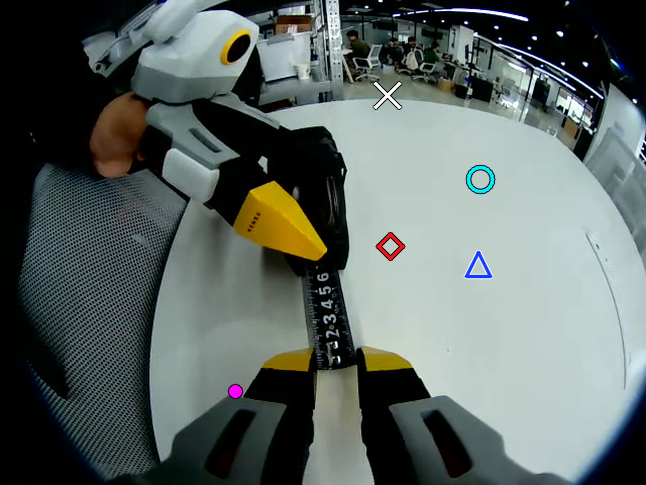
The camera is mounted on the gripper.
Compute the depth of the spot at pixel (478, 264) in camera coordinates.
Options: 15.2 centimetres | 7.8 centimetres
15.2 centimetres
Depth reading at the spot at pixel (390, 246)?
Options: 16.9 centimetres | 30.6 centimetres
16.9 centimetres
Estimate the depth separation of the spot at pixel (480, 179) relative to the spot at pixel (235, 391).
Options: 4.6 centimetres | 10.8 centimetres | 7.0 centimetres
10.8 centimetres
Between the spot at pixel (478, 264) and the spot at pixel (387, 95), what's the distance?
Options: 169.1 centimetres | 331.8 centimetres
331.8 centimetres
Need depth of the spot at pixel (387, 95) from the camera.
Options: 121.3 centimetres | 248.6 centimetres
248.6 centimetres
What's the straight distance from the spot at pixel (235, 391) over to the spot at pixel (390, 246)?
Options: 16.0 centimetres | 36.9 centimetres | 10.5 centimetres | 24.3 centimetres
16.0 centimetres
